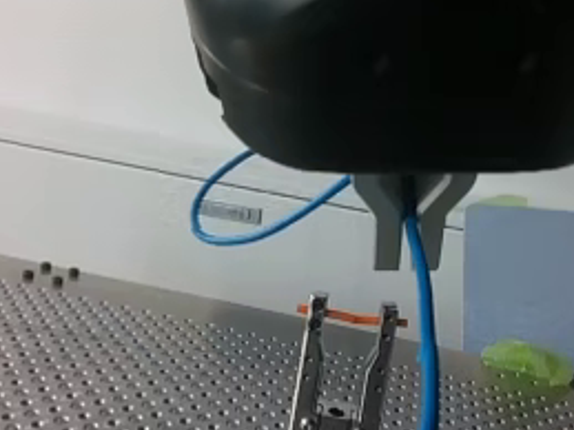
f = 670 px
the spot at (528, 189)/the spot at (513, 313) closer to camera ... the spot at (513, 313)
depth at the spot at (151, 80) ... 1.36 metres
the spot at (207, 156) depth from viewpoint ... 1.27 metres
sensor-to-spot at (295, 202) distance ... 1.12 metres
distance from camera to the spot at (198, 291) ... 1.19 metres
